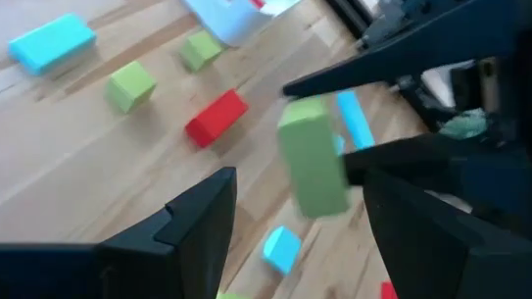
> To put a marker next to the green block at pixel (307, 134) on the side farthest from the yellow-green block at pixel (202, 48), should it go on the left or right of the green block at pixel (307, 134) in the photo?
right
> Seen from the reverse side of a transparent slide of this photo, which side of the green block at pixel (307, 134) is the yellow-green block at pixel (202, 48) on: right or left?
right
